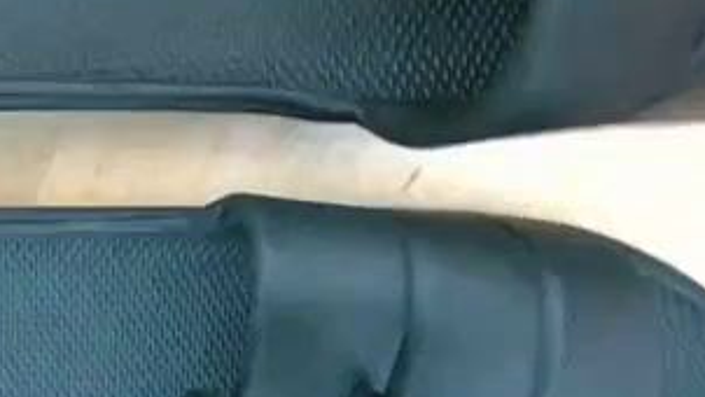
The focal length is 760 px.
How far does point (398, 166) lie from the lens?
0.151 m

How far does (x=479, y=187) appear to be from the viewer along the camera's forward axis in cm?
15.6

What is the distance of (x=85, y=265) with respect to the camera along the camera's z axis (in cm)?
11.1

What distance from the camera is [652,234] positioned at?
0.167m

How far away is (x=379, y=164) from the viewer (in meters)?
0.150

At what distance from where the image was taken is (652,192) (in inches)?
6.47

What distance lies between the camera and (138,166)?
138 mm

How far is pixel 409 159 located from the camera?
0.152 metres

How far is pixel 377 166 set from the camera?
0.150 m

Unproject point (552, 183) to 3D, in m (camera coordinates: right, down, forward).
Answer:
(0.038, -0.002, 0.159)
